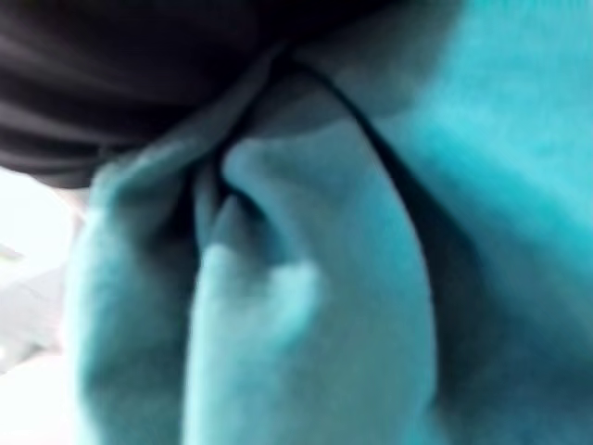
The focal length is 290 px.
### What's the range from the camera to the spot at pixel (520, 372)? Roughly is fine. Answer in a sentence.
The estimated depth of the spot at pixel (520, 372) from the camera is 2in.

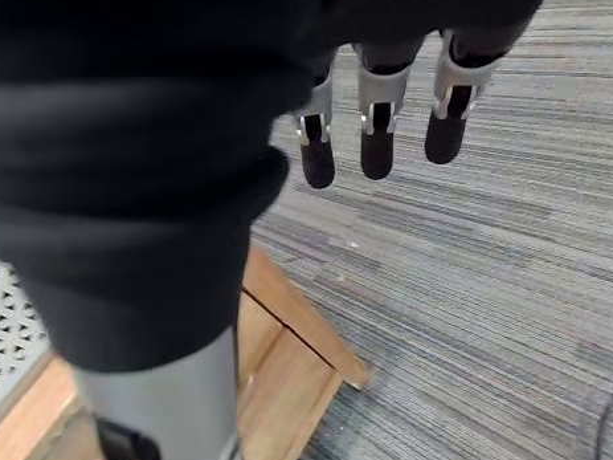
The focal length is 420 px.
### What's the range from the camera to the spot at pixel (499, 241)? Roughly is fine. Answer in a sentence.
The estimated depth of the spot at pixel (499, 241) from the camera is 30in.

